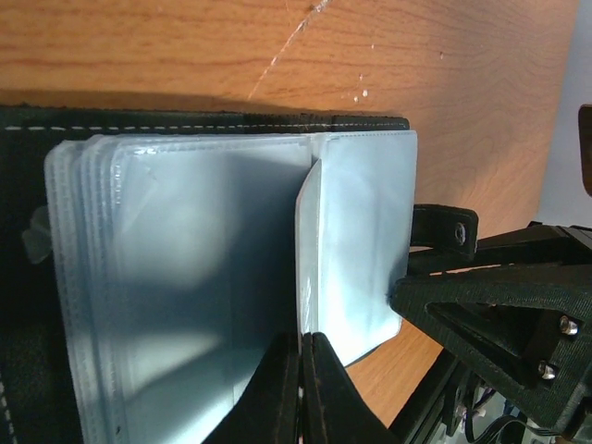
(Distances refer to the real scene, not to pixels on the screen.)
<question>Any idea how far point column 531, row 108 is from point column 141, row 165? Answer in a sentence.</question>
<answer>It comes to 42 centimetres.</answer>
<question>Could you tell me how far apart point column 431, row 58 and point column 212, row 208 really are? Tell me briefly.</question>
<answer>About 15 centimetres.</answer>
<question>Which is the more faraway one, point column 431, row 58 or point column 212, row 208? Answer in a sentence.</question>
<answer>I think point column 431, row 58.</answer>
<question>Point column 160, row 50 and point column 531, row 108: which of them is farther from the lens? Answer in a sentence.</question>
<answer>Point column 531, row 108 is the farther one.</answer>
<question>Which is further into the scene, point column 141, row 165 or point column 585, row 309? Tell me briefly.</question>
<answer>Point column 585, row 309, by depth.</answer>
